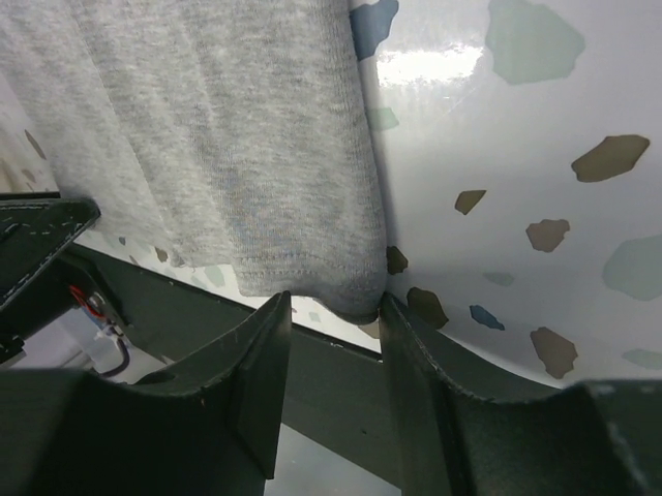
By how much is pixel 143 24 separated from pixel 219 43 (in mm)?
36

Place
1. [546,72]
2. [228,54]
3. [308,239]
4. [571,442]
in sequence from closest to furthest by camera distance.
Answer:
1. [571,442]
2. [546,72]
3. [228,54]
4. [308,239]

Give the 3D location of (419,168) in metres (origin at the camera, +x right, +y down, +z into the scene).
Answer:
(0.021, -0.023, 0.109)

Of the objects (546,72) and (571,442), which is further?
(546,72)

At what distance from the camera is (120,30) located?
0.14 meters

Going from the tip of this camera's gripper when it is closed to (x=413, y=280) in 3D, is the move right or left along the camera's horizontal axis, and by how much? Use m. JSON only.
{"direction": "right", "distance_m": 0.026}

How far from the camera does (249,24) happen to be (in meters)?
0.11

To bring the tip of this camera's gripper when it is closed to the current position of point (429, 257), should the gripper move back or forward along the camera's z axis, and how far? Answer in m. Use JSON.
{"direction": "back", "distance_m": 0.024}

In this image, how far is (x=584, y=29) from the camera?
0.07m

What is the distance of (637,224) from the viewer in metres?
0.09

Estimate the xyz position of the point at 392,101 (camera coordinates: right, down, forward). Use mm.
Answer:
(13, -38, 101)

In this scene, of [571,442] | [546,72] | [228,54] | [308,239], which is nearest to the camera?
[571,442]

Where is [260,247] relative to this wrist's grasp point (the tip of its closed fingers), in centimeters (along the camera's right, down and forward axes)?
(-2.8, -2.0, 0.1)

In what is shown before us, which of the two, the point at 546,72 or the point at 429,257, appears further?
the point at 429,257

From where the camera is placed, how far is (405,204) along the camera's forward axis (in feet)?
0.39

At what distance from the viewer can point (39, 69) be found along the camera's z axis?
0.19 metres

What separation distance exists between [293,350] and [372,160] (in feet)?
0.43

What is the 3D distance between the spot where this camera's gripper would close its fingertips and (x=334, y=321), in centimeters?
3.2

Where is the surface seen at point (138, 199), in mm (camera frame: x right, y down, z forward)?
(-102, -28, 206)

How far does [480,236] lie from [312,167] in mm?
52

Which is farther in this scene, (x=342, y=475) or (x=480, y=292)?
(x=342, y=475)

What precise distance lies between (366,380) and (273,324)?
9.4 centimetres

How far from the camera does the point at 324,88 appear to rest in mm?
103

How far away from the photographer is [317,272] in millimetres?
146

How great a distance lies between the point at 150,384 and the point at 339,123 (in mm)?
75

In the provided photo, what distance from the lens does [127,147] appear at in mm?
182

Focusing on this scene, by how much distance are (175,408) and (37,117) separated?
9.50 inches
